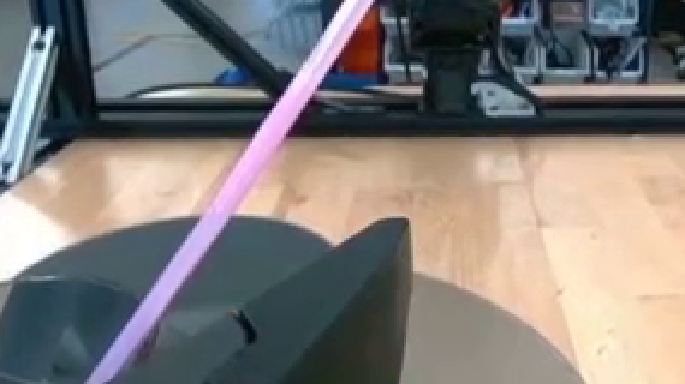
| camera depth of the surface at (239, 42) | 78.0 centimeters |
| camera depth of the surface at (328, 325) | 7.4 centimeters |
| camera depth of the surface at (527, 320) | 46.3 centimeters |
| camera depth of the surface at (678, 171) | 66.4 centimeters |
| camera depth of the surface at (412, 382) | 41.8 centimeters |
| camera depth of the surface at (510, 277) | 51.0 centimeters |
